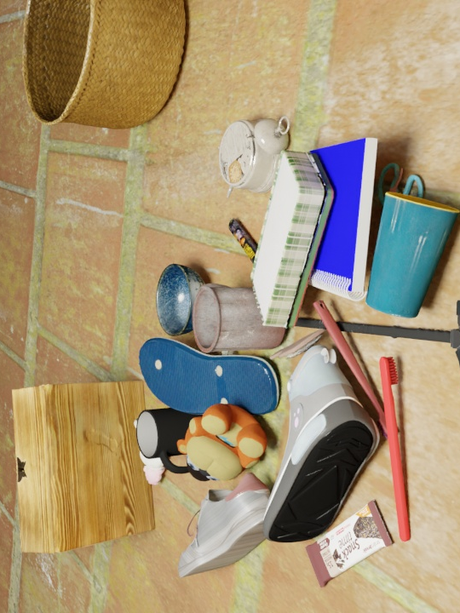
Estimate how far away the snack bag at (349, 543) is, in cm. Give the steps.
Edges: (311, 564), (384, 520)
Physical size across the view ≈ 10.5 cm
Size in the image = √((384 - 311)² + (564 - 520)²) = 85 px
Focal length ≈ 780 px
Depth = focal length × physical size / size in the image = 780 × 10.5 / 85 = 96.4 cm
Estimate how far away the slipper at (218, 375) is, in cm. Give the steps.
Edges: (139, 367), (280, 395)
Physical size across the view ≈ 21.9 cm
Size in the image = √((280 - 139)² + (395 - 367)²) = 144 px
Depth = focal length × physical size / size in the image = 780 × 21.9 / 144 = 118.6 cm
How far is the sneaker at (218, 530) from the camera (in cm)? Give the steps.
Edges: (250, 472), (211, 569)
Physical size across the view ≈ 15.2 cm
Size in the image = √((250 - 211)² + (569 - 472)²) = 105 px
Depth = focal length × physical size / size in the image = 780 × 15.2 / 105 = 112.9 cm
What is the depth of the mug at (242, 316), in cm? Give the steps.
Edges: (192, 329), (286, 329)
Physical size across the view ≈ 13.0 cm
Size in the image = 286 - 192 = 94 px
Depth = focal length × physical size / size in the image = 780 × 13.0 / 94 = 107.9 cm
